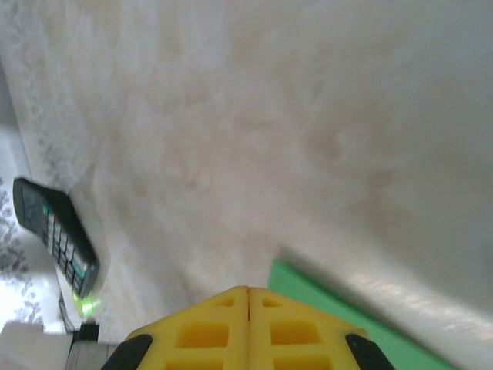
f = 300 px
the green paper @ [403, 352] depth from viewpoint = 0.10 m
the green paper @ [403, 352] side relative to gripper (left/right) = right
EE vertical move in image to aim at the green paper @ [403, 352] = down
